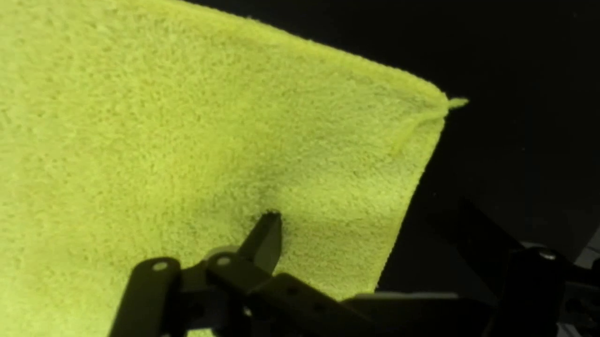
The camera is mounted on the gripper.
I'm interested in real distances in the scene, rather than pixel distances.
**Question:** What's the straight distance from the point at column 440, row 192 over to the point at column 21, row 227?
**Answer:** 17.6 centimeters

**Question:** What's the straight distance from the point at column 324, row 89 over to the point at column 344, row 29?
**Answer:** 2.2 centimeters

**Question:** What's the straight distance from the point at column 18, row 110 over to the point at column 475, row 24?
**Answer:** 16.7 centimeters

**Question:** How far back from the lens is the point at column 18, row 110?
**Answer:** 12.4 centimeters

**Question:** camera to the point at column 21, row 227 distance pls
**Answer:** 14.2 centimeters

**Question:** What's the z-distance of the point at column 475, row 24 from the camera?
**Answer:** 12.4 centimeters

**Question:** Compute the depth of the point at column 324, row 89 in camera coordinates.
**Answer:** 12.8 centimeters

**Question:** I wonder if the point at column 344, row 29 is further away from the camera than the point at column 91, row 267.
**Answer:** no

